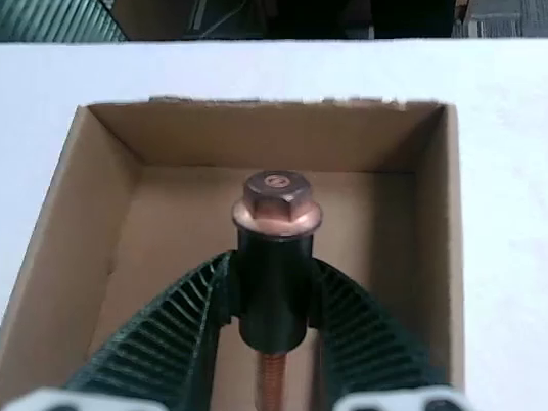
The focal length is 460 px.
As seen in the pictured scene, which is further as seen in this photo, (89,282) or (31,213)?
(31,213)

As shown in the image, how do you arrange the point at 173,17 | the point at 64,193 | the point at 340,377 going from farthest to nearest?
the point at 173,17 > the point at 64,193 > the point at 340,377

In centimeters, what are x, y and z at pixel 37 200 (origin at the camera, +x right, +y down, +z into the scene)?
(-12.7, -0.3, 25.3)

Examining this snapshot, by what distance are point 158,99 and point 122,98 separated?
9.1 centimetres

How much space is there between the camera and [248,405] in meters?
0.186

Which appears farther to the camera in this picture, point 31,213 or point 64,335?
point 31,213

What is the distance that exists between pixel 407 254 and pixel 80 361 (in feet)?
0.491

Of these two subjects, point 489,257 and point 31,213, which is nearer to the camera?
point 489,257

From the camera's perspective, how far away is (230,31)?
124.3 centimetres

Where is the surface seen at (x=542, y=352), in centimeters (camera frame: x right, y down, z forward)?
(10.3, 5.6, 17.4)

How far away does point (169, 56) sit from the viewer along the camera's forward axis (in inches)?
11.02

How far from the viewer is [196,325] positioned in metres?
0.104

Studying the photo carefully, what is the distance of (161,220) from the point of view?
0.753ft

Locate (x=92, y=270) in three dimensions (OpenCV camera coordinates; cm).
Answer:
(-8.2, 2.9, 21.1)

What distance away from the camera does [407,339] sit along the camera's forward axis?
0.097 m

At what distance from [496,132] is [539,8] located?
103.6 centimetres

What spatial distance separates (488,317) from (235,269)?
114 mm

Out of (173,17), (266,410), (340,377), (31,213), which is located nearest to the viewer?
(340,377)

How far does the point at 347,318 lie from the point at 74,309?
0.458 ft

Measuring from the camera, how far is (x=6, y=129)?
0.919ft

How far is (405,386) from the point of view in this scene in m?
0.085

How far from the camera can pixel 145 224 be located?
230 millimetres

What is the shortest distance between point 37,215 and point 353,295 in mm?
199
